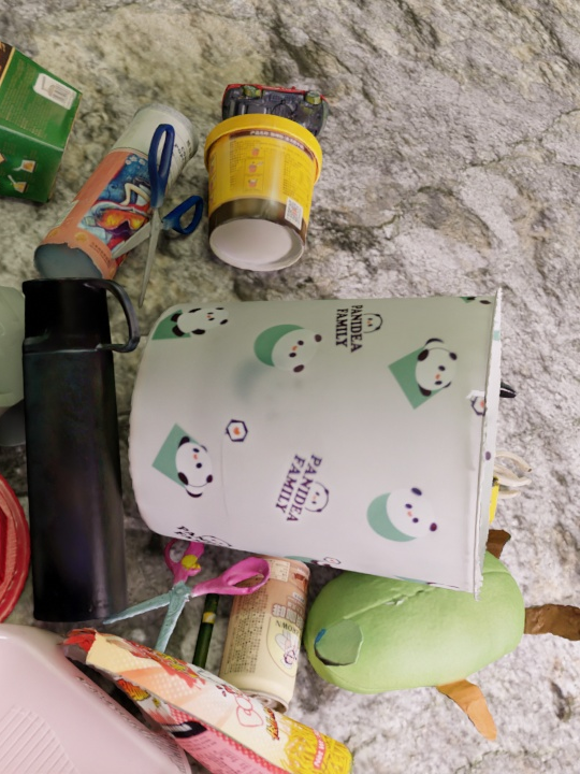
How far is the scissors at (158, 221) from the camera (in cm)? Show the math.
Edge pixels: (165, 121), (138, 311)
Actual size across the line of sight ≈ 17.8 cm
Size in pixels = √((165 − 138)² + (311 − 121)²) = 192 px
Focal length ≈ 990 px
Distance from the camera = focal length × actual size / size in pixels = 990 × 17.8 / 192 = 91.8 cm
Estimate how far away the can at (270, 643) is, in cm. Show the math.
Edge pixels: (289, 559), (267, 706)
Actual size across the line of sight ≈ 11.6 cm
Size in pixels = √((289 − 267)² + (706 − 559)²) = 149 px
Distance from the camera = focal length × actual size / size in pixels = 990 × 11.6 / 149 = 77.1 cm
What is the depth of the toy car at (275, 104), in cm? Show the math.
Edge pixels: (223, 96), (325, 116)
Actual size across the line of sight ≈ 11.5 cm
Size in pixels = √((325 − 223)² + (116 − 96)²) = 104 px
Distance from the camera = focal length × actual size / size in pixels = 990 × 11.5 / 104 = 109.5 cm
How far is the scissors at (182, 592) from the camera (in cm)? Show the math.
Edge pixels: (104, 624), (267, 564)
Actual size across the line of sight ≈ 13.3 cm
Size in pixels = √((267 − 104)² + (624 − 564)²) = 174 px
Distance from the camera = focal length × actual size / size in pixels = 990 × 13.3 / 174 = 75.7 cm
